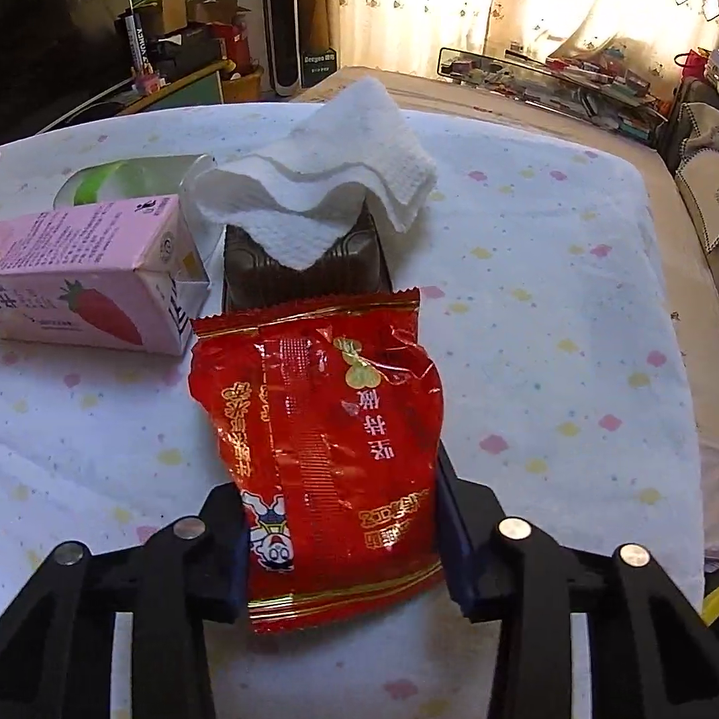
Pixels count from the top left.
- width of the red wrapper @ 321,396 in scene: 0.054 m
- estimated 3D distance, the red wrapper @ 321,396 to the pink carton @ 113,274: 0.077 m
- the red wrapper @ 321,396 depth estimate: 0.108 m
